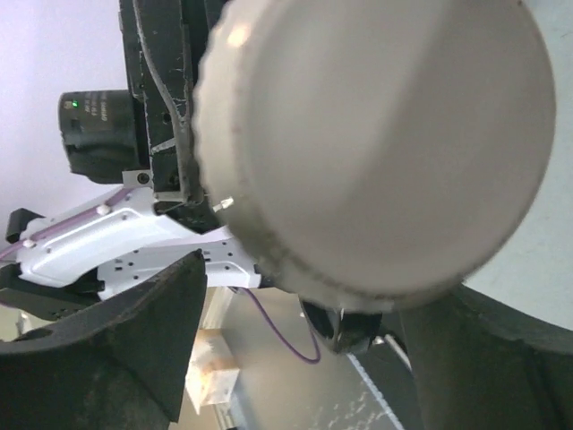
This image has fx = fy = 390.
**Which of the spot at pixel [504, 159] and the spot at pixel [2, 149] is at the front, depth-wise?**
spot at pixel [504, 159]

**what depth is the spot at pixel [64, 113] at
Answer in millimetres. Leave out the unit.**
251

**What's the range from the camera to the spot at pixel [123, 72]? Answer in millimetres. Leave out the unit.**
626

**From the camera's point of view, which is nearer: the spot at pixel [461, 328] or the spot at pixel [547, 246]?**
spot at pixel [461, 328]

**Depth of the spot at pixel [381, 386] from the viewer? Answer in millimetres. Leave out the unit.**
499

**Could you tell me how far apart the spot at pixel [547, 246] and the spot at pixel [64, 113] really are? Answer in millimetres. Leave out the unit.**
415

